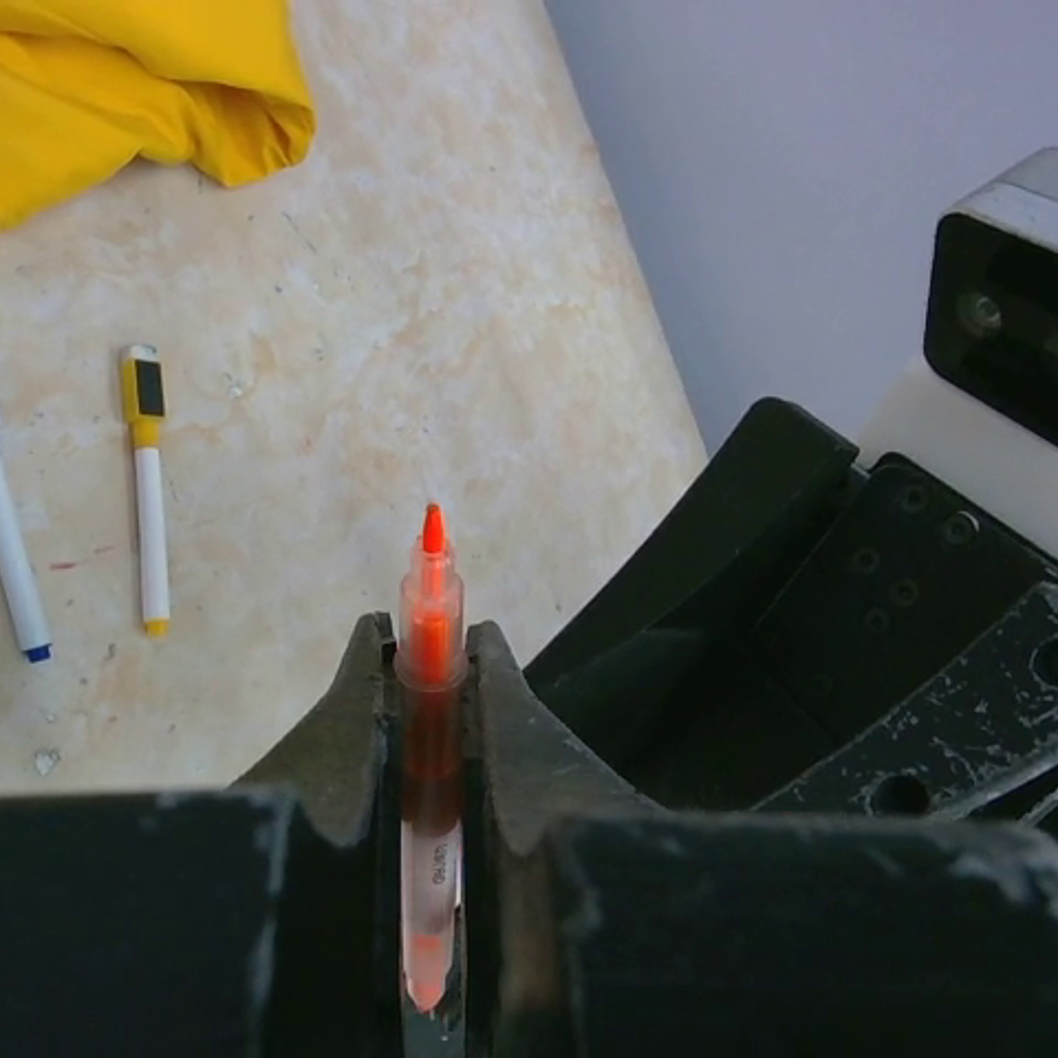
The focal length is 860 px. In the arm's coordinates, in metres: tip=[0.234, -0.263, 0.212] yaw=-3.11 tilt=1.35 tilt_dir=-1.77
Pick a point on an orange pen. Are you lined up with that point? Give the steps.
Orange pen: at (430, 662)
Where the gripper would land if lowered straight down: (14, 748)
Gap right in the picture ≈ -0.025 m, ignoring height (the point only appears right of the landing spot because of the viewpoint)
Gap up in the picture ≈ -0.012 m, ignoring height (the point only appears above the landing spot because of the viewpoint)
Picture right, in the arm's axes = (cos(yaw), sin(yaw)) = (cos(-3.11), sin(-3.11)) = (-1.000, -0.032)
Picture up, in the arm's axes = (-sin(yaw), cos(yaw)) = (0.032, -1.000)
Move = gap right × picture right + gap up × picture up = -0.025 × (-1.000, -0.032) + (-0.012) × (0.032, -1.000) = (0.025, 0.013) m
Target = tip + move = (0.234, -0.263) + (0.025, 0.013) = (0.259, -0.250) m
Distance to move = √(0.025² + 0.013²) = 0.028 m
Lined up (within 0.02 m)? 0.028 ≥ 0.02, so no
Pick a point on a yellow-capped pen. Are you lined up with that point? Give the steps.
Yellow-capped pen: at (142, 373)
Where the gripper would land if lowered straight down: (14, 748)
Gap right in the picture ≈ 0.015 m
Gap up in the picture ≈ 0.142 m
Picture right, in the arm's axes = (cos(yaw), sin(yaw)) = (cos(-3.11), sin(-3.11)) = (-1.000, -0.032)
Picture up, in the arm's axes = (-sin(yaw), cos(yaw)) = (0.032, -1.000)
Move = gap right × picture right + gap up × picture up = 0.015 × (-1.000, -0.032) + 0.142 × (0.032, -1.000) = (-0.010, -0.142) m
Target = tip + move = (0.234, -0.263) + (-0.010, -0.142) = (0.224, -0.405) m
Distance to move = √((-0.010)² + (-0.142)²) = 0.142 m
Lined up (within 0.02 m)? 0.142 ≥ 0.02, so no
